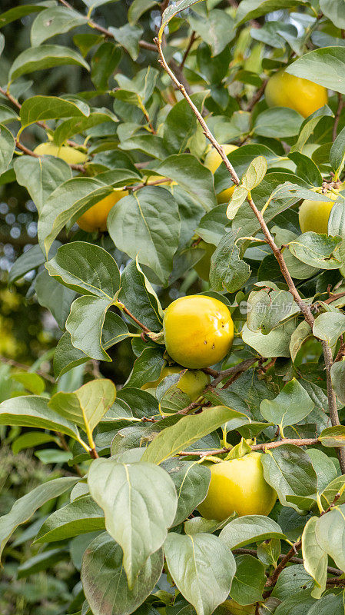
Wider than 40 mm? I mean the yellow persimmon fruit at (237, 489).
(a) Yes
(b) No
a
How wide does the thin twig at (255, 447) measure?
4 mm
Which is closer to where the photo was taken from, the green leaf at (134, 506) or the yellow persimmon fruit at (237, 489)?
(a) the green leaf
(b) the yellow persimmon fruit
a
